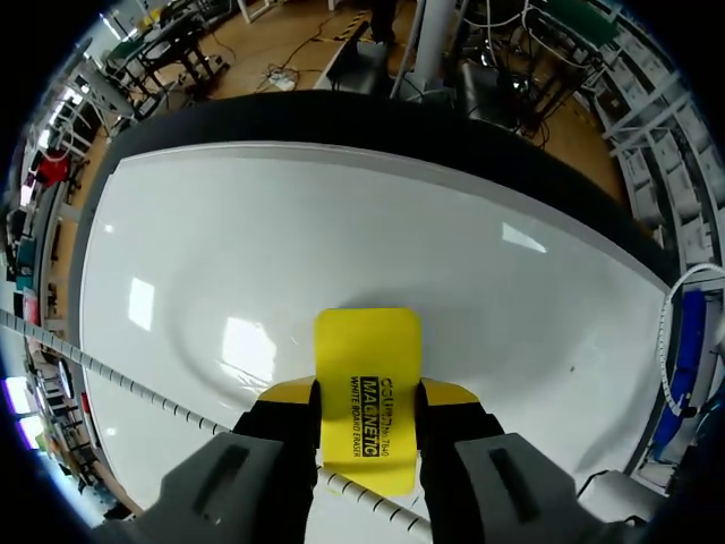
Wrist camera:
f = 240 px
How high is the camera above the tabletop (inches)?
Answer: 5.3 inches
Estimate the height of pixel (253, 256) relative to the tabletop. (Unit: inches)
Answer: 0.0 inches
